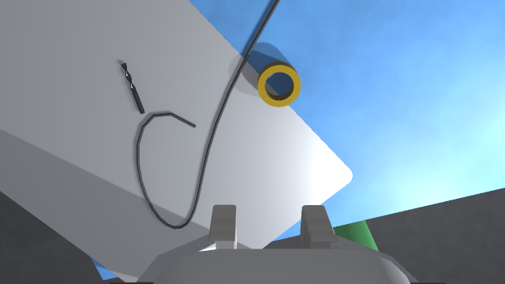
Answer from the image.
<question>Does the hand's line of travel pass the roll of tape at (282, 98) at a distance of 0.029 m or less?
(A) No (B) Yes</question>
<answer>A</answer>
<question>Does the hand's line of travel pass the point at (166, 73) at a distance of 0.05 m or less?
(A) No (B) Yes</question>
<answer>A</answer>
<question>Does the hand's line of travel pass the point at (348, 72) at a distance of 0.047 m or less?
(A) Yes (B) No</question>
<answer>B</answer>
<question>How far apart are the jaw tips and the drill bit at (133, 90)?
(A) 0.582 m (B) 0.343 m (C) 0.202 m (D) 0.988 m</question>
<answer>B</answer>
<question>Moving forward 0.2 m along where it's aimed, does the hand stay short of the roll of tape at (282, 98)?
(A) Yes (B) No</question>
<answer>A</answer>
<question>The gripper tips — how far from the point at (254, 196)?
(A) 3.711 m (B) 0.785 m (C) 1.707 m (D) 0.361 m</question>
<answer>D</answer>
